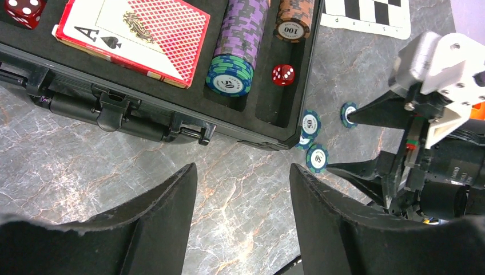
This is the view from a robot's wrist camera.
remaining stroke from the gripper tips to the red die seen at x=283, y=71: 13.4cm
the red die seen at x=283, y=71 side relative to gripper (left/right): right
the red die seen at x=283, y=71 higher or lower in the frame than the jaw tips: higher
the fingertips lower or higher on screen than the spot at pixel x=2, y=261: higher
